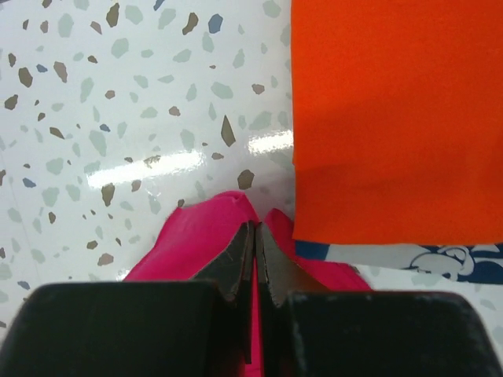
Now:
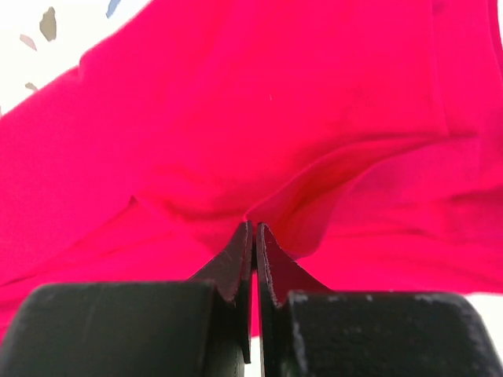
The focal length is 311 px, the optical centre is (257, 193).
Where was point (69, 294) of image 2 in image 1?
on the gripper
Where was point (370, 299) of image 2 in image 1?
on the gripper
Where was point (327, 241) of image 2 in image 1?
out of view
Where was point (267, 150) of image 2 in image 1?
out of view
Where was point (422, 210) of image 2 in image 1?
out of view
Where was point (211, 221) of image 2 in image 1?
out of view
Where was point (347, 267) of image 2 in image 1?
out of view
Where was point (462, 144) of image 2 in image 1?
out of view
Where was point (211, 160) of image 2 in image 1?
out of view
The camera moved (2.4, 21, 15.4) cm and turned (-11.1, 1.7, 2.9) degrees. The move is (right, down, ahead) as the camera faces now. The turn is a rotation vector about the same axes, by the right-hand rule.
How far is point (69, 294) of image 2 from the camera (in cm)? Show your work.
Same point in image 1: it moves with the camera, so can't triangulate
Estimated depth ~ 3.3 cm
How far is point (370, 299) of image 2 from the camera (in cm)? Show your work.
Same point in image 1: it moves with the camera, so can't triangulate
Estimated depth ~ 3.3 cm
